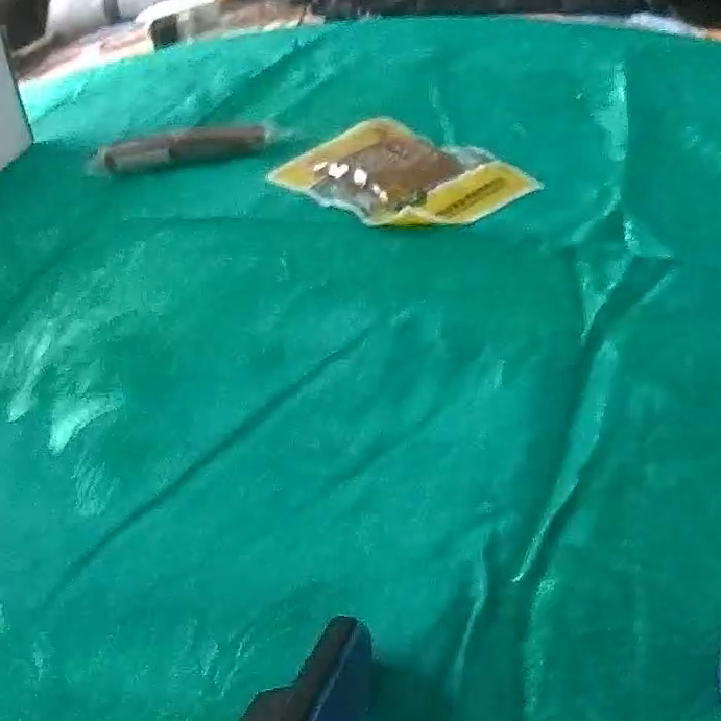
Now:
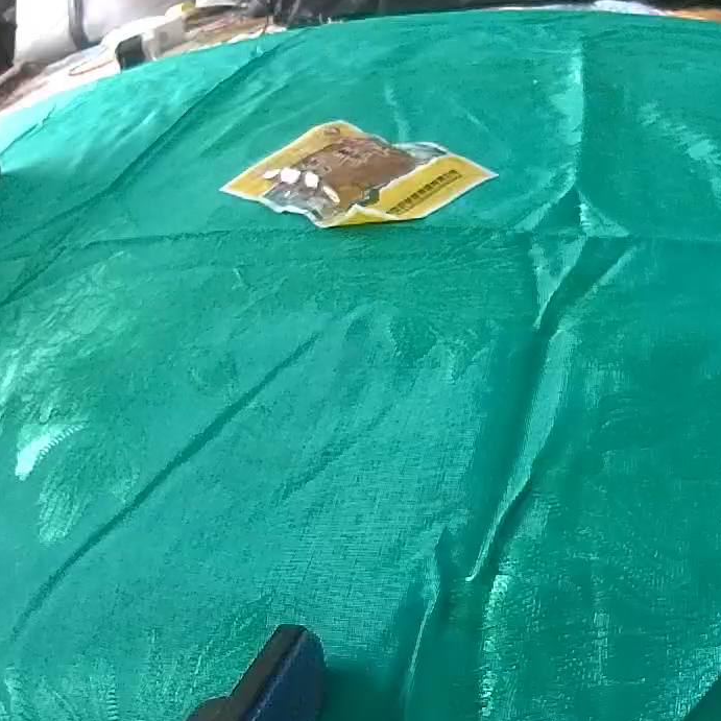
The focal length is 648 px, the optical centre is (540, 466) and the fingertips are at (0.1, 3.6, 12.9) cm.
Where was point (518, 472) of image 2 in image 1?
[563, 479]
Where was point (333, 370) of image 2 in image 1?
[381, 368]
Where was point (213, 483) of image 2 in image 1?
[258, 470]
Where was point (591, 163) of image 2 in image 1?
[634, 181]
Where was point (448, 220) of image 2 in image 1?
[495, 228]
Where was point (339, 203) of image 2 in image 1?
[387, 202]
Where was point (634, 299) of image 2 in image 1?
[676, 321]
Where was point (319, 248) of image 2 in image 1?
[367, 246]
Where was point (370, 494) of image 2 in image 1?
[418, 491]
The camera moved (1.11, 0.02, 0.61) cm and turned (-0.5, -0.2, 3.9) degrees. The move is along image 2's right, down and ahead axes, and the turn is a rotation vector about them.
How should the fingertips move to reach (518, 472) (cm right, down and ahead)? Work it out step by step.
In image 1: (563, 479)
Lens distortion: small
Without the rotation = (563, 479) rotated by (0.5, 0.2, -3.9) degrees = (566, 472)
Disparity in x = 566 - 518 = 48 px
Pixels from centre = 566 - 540 = 26 px
Depth = (focal length * move right - pixels from centre * move ahead) / disparity = (648 * 1.11 - 26 * 0.61) / 48 = (719.28 - 15.86) / 48 = 703.42 / 48 = 14.7 cm
Right of the camera = (x - centre x) * depth / focal length = (518 - 540) * 14.7 / 648 = -0.5 cm
Down from the camera = (y - centre y) * depth / focal length = (472 - 466) * 14.7 / 648 = 0.1 cm
Offset = (right, down, depth) - fingertips = (-0.5, 0.1, 14.7) - (0.1, 3.6, 12.9) = (-0.6, -3.5, 1.8) cm
Would the fingertips close on that exact spot? no
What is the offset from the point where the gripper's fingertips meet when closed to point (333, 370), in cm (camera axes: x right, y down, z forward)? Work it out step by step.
In image 1: (381, 368)
Lens distortion: too large to triangulate
Depth by eye: about 16.6 cm
Right of the camera: about -5.6 cm
Down from the camera: about -2.6 cm
Offset = (right, down, depth) - fingertips = (-5.6, -2.6, 16.6) - (0.1, 3.6, 12.9) = (-5.7, -6.2, 3.7) cm
Would the fingertips close on that exact spot? no
